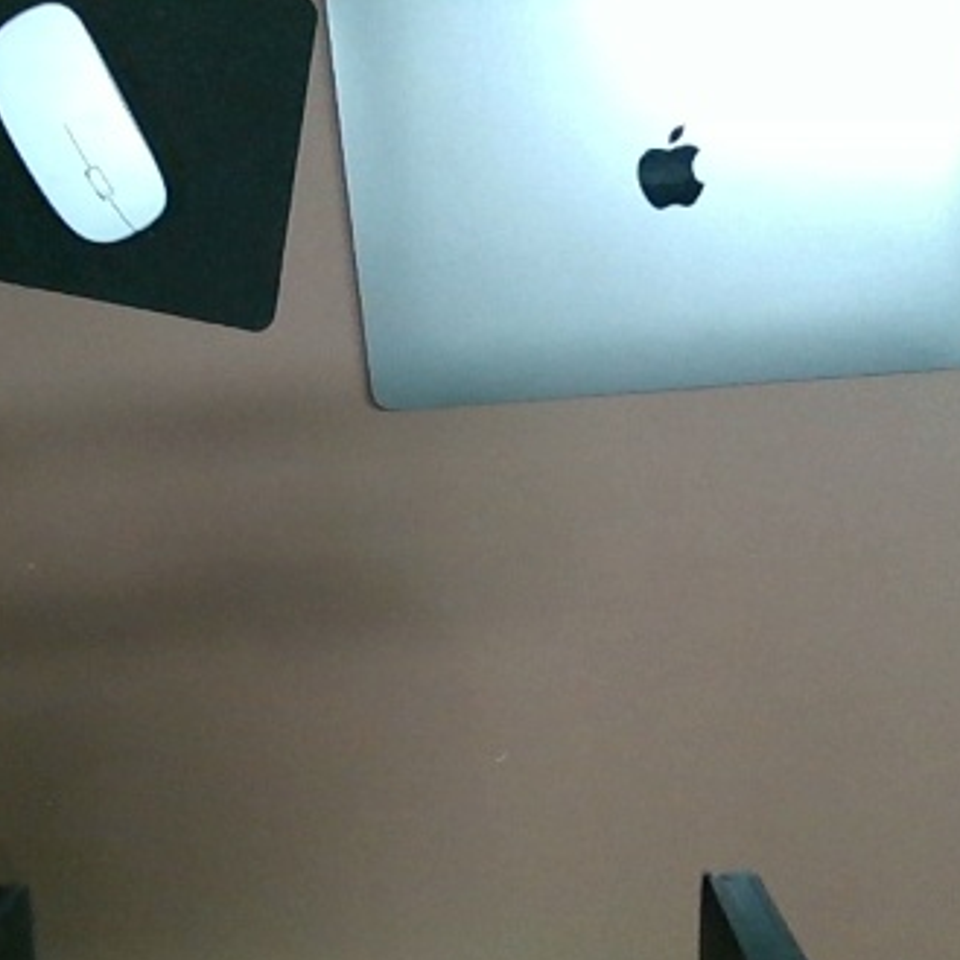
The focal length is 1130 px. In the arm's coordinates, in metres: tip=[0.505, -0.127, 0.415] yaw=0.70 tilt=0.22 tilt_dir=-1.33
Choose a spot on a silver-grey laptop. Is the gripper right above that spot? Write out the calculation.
Silver-grey laptop: pixel (672, 156)
Where the gripper would land: (507, 364)
Error right in the picture ≈ 0.077 m
Error up in the picture ≈ 0.098 m
Picture right, in the arm's axes = (cos(yaw), sin(yaw)) = (cos(0.70), sin(0.70)) = (0.765, 0.644)
Picture up, in the arm's axes = (-sin(yaw), cos(yaw)) = (-0.644, 0.765)
Move = error right · picture right + error up · picture up = 0.077 · (0.765, 0.644) + 0.098 · (-0.644, 0.765) = (-0.004, 0.125) m
New position = tip + move = (0.505, -0.127) + (-0.004, 0.125) = (0.501, -0.002) m
Distance to move = √((-0.004)² + 0.125²) = 0.125 m
Lined up (within 0.02 m)? 0.125 ≥ 0.02, so no
